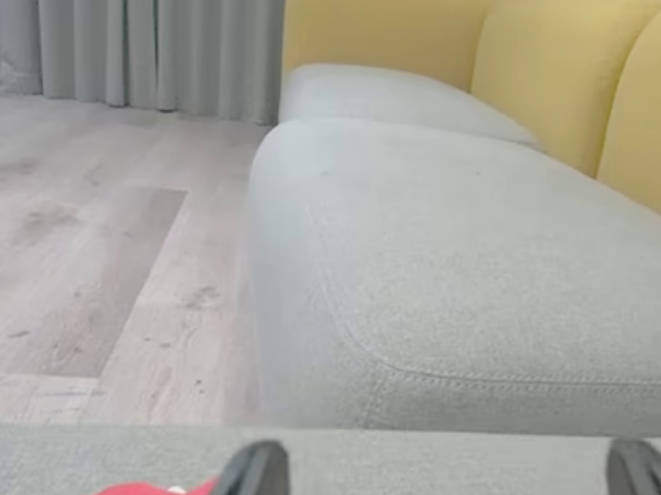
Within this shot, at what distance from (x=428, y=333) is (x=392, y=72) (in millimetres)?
2115

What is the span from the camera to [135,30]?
11.584ft

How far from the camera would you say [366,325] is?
0.620 m

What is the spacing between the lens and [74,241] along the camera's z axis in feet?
5.937

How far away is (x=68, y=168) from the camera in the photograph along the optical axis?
95.05 inches

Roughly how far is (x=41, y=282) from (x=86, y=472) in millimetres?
1284

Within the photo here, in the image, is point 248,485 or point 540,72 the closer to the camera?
point 248,485

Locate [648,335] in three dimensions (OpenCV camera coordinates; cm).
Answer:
(25.4, 6.8, 61.7)

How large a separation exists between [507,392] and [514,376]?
0.56 inches

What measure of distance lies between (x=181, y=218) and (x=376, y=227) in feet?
4.237

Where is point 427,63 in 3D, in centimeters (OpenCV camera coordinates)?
(32.3, -59.1, 274.3)

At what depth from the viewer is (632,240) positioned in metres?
0.846

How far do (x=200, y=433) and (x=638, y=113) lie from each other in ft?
4.233

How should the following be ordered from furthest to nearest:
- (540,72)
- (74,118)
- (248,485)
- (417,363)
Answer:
(74,118) → (540,72) → (417,363) → (248,485)

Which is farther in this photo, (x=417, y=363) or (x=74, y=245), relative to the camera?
(x=74, y=245)

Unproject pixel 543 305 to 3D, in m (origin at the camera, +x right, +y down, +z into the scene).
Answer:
(0.171, 0.045, 0.634)

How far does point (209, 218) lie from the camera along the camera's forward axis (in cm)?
207.7

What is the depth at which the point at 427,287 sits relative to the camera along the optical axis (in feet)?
2.167

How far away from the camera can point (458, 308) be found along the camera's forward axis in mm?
625

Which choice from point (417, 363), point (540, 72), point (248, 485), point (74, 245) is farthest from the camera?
point (540, 72)

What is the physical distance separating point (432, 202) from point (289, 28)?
6.736 feet

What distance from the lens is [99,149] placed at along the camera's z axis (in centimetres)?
272.5
